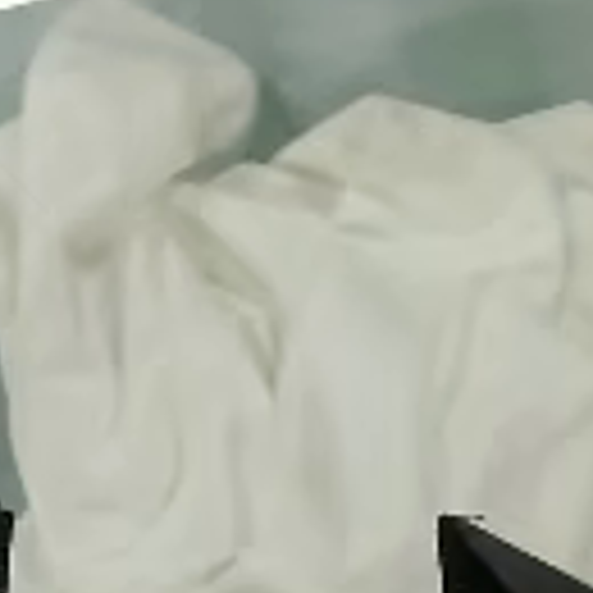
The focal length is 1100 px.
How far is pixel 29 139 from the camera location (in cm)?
31.5

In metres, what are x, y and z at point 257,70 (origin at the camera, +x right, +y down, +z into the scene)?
(-0.012, -0.070, 0.348)

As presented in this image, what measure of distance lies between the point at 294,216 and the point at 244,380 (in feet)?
0.159

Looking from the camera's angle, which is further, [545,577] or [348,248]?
[348,248]

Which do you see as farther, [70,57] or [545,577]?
[70,57]

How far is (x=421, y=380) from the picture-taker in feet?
0.984

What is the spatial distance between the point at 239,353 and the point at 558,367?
0.282 ft

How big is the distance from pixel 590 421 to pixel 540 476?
0.020 m

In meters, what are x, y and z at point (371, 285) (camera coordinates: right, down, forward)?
(0.021, -0.003, 0.307)

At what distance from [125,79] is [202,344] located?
80 mm

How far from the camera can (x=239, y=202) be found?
31.2 centimetres

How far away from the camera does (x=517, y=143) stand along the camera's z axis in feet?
1.016

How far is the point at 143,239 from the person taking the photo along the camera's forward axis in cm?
30.9

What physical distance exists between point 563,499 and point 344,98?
0.136 meters

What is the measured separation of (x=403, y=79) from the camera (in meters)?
0.337

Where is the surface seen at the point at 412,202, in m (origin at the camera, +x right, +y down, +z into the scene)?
(0.032, -0.026, 0.307)

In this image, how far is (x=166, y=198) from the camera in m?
0.315

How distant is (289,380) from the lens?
0.986 feet

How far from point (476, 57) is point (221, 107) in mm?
77

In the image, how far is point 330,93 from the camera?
34.2cm
